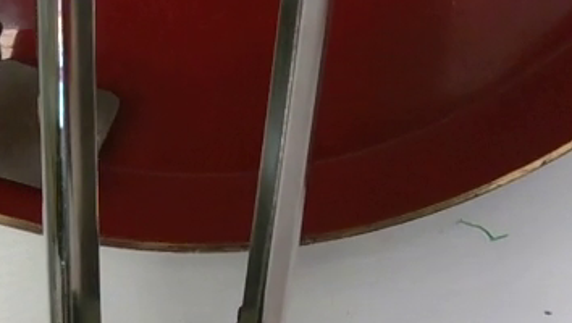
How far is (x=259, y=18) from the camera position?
0.17 m

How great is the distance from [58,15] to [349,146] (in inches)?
4.43

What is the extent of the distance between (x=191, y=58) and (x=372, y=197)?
2.20 inches

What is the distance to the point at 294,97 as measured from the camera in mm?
98

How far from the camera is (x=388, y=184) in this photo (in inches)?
7.10

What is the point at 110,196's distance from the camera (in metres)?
0.17

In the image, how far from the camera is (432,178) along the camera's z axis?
7.09 inches

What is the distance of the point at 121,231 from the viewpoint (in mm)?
160

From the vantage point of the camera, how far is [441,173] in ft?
0.59

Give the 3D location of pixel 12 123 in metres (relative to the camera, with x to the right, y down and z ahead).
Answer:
(-0.061, -0.009, 0.149)

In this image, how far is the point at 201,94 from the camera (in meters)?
0.17

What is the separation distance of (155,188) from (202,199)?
0.01 meters

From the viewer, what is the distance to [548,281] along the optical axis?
0.23 metres

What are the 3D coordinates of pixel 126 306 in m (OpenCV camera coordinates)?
(-0.046, 0.041, 0.194)

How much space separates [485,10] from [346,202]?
0.06 metres

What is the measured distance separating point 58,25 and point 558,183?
0.544ft

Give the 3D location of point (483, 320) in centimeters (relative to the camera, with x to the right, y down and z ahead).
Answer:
(6.0, 5.0, 22.5)

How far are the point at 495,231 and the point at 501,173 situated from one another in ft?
0.14
